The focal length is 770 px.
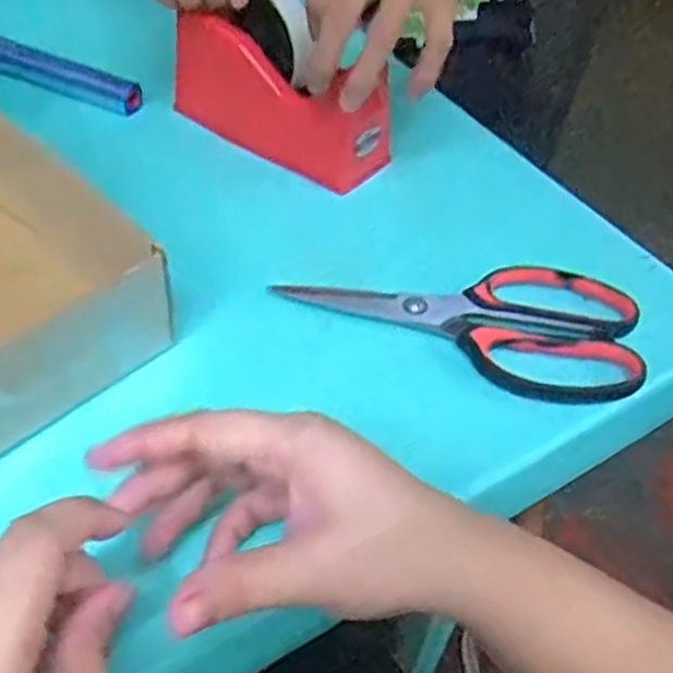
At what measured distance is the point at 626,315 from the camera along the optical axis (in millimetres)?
448

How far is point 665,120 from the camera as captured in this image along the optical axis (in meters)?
0.715

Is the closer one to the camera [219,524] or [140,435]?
[140,435]

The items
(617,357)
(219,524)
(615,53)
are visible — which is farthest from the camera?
(615,53)

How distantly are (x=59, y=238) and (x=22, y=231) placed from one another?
0.026 m

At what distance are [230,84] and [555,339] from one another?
11.07 inches

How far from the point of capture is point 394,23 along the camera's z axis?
437 millimetres

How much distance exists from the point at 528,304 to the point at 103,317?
23.8 cm

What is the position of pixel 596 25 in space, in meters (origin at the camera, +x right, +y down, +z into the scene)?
(0.254, -0.304, 0.751)

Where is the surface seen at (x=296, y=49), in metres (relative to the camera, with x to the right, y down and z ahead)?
(-0.026, -0.187, 0.499)

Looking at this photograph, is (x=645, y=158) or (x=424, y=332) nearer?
(x=424, y=332)

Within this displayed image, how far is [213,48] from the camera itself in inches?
20.62

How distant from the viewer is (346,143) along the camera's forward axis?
512 mm

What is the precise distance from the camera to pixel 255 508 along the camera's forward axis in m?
0.335

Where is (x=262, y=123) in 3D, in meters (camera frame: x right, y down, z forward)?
(-0.051, -0.148, 0.531)

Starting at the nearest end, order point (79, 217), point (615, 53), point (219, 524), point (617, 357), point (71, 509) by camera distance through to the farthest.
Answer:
point (71, 509), point (219, 524), point (617, 357), point (79, 217), point (615, 53)

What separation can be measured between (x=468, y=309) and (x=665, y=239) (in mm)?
422

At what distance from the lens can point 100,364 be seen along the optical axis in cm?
38.9

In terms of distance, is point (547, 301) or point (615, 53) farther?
point (615, 53)

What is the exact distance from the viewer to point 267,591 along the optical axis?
0.261m

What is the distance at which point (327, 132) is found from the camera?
1.677 ft

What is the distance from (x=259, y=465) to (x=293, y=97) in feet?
1.006

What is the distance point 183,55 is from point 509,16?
0.474m
